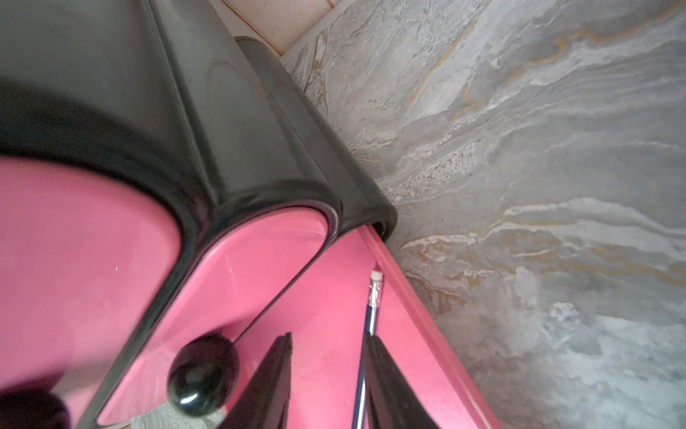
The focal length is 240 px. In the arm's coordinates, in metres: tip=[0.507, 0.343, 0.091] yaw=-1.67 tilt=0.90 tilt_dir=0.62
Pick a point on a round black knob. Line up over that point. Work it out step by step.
Round black knob: pixel (203, 373)
Spot straight below the gripper: (393, 319)
Offset right in the image: about -0.050 m
Offset up in the image: about -0.014 m
Image right, in the arm's axes = (cos(yaw), sin(yaw)) = (cos(-1.67), sin(-1.67)) = (-0.099, -0.995)
Image up, in the arm's axes = (-sin(yaw), cos(yaw)) = (0.995, -0.099)
Move = offset right * image right + offset up * image up = -0.050 * (-0.099, -0.995) + (-0.014) * (0.995, -0.099) = (-0.009, 0.051) m
Goal = tip + move = (0.507, 0.343) + (-0.009, 0.051) = (0.498, 0.394) m
Length of the move = sqrt((-0.009)^2 + 0.051^2) = 0.052 m
Lined up already (within 0.02 m)? 0.052 >= 0.02, so no
